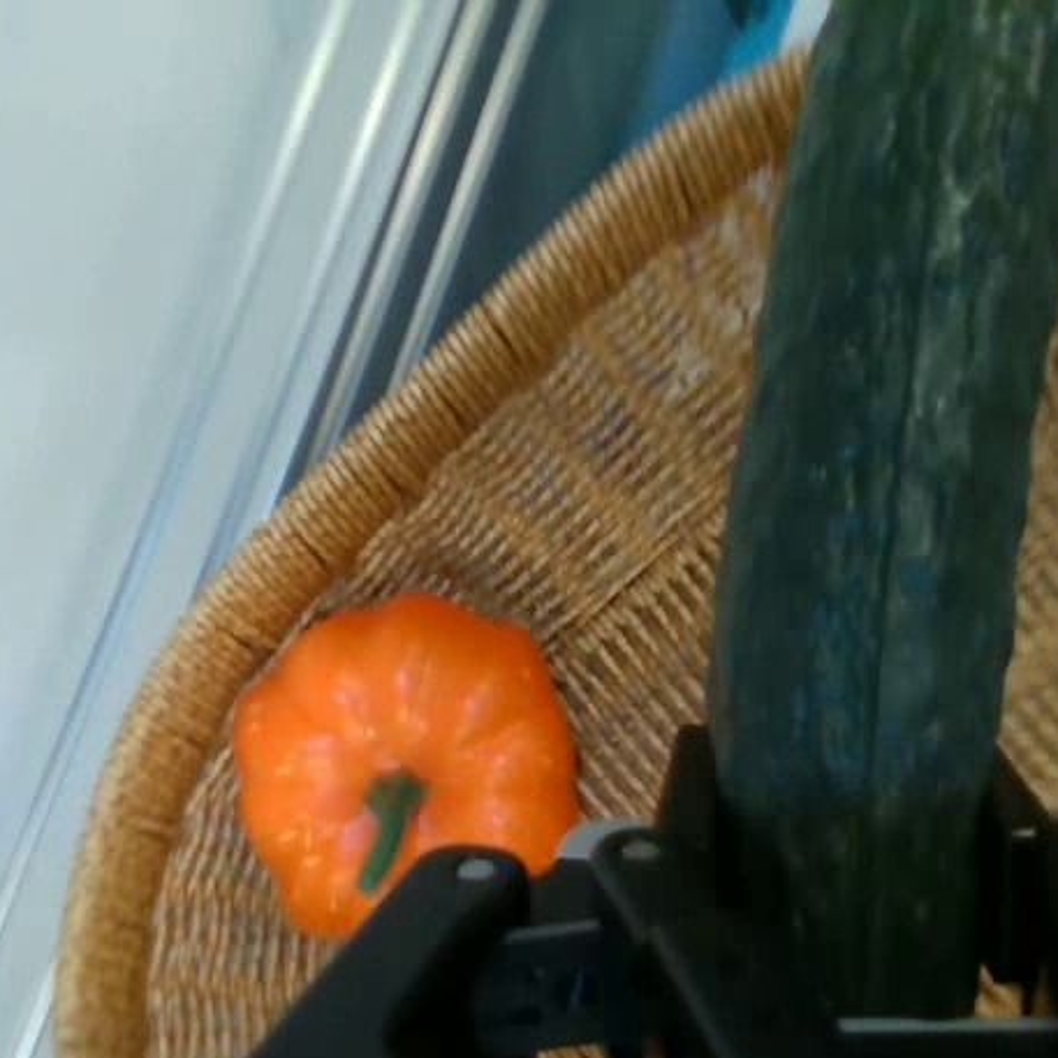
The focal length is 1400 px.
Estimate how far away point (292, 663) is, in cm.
32.6
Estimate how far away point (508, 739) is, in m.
0.309
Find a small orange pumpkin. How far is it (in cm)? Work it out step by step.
Position in the image: (406, 753)
Opposite edges: (239, 809), (560, 702)
Apparent size = sqrt((560 - 239)**2 + (809 - 702)**2) = 338 px
Real size ~ 7.6 cm
Distance = focal length * real size / apparent size = 1400 * 7.6 / 338 = 31.5 cm
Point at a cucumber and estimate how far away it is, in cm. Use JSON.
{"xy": [904, 461], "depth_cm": 13.9}
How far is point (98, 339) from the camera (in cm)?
47.3
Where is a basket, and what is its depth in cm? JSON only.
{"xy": [637, 417], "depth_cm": 33.9}
